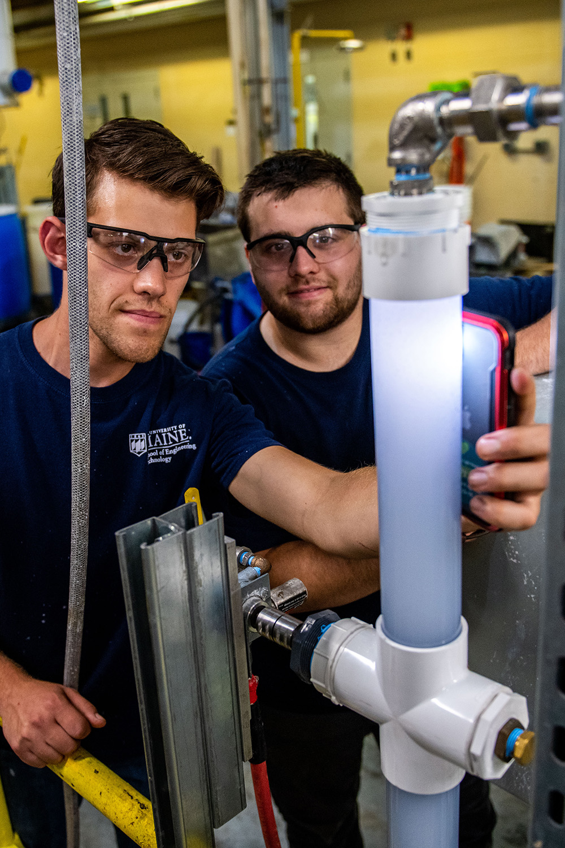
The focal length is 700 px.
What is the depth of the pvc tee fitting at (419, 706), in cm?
54.1
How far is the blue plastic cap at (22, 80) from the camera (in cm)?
312.3
